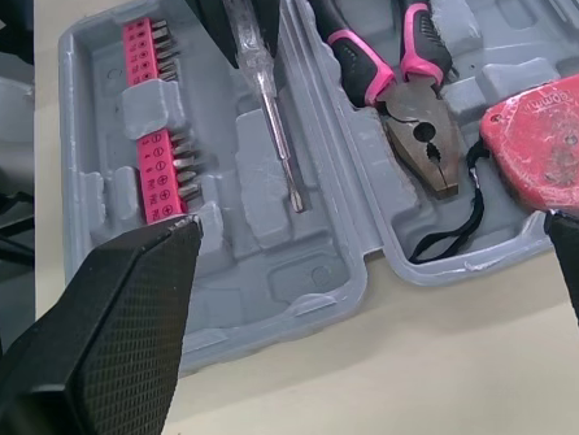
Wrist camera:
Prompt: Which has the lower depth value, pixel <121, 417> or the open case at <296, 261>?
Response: That's pixel <121, 417>.

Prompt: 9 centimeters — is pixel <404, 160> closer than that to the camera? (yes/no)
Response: No

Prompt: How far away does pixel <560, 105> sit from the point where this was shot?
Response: Roughly 19.1 centimeters from the viewpoint.

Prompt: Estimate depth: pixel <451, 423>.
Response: I'd say 18.9 centimeters.

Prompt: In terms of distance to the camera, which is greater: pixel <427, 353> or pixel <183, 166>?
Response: Pixel <183, 166>, it's more distant.

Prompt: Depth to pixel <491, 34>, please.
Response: Somewhere near 22.8 centimeters.

